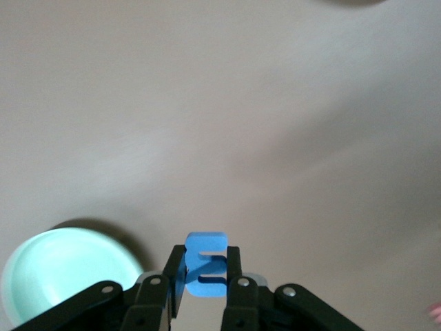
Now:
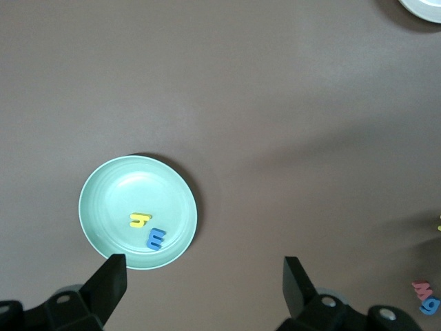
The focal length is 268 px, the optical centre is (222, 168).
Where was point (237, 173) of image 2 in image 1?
[185, 220]
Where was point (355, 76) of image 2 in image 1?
[296, 75]
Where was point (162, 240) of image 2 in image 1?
hidden
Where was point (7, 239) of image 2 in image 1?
out of view
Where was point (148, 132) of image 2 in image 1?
[71, 194]
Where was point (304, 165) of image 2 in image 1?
[262, 195]
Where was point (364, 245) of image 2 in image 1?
[359, 272]
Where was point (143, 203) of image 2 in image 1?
[86, 276]
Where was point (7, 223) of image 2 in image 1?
out of view
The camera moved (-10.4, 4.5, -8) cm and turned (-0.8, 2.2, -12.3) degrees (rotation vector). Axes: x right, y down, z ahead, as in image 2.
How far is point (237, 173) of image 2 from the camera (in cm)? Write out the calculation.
Same point in image 1: (185, 220)
Lens distortion: small
Without the rotation = (185, 220) rotated by (0.8, -2.2, 12.3) degrees = (165, 206)
Shift in x = 165 − 237 = -72 px
Pixels from centre = 165 − 222 = -57 px
Depth = (focal length × move right − pixels from centre × move ahead) ÷ shift = (268 × (-10.4) − (-57) × (-8)) ÷ (-72) = (-2787.2 − 456) ÷ (-72) = -3243.2 ÷ (-72) = 45.0 cm
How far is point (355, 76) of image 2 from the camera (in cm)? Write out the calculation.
Same point in image 1: (296, 75)
Lens distortion: small
Without the rotation = (296, 75) rotated by (0.8, -2.2, 12.3) degrees = (304, 89)
Shift in x = 304 − 355 = -51 px
Pixels from centre = 304 − 222 = 82 px
Depth = (focal length × move right − pixels from centre × move ahead) ÷ shift = (268 × (-10.4) − 82 × (-8)) ÷ (-51) = (-2787.2 − (-656)) ÷ (-51) = -2131.2 ÷ (-51) = 41.8 cm
